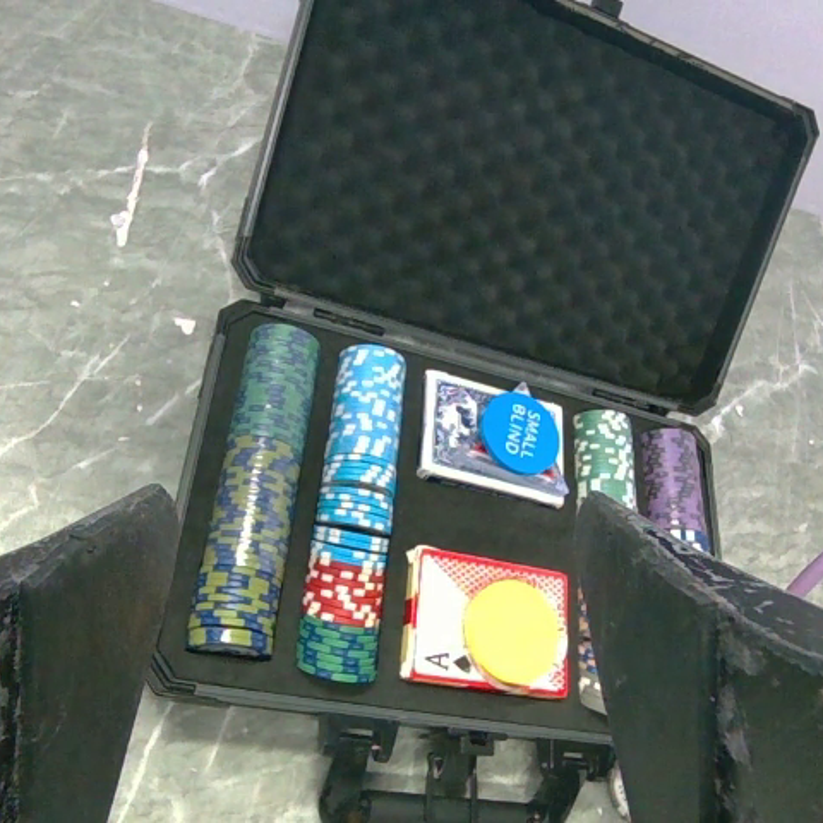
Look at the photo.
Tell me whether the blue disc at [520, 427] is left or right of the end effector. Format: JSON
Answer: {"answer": "right"}
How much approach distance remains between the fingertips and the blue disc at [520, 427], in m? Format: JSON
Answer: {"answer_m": 0.180}
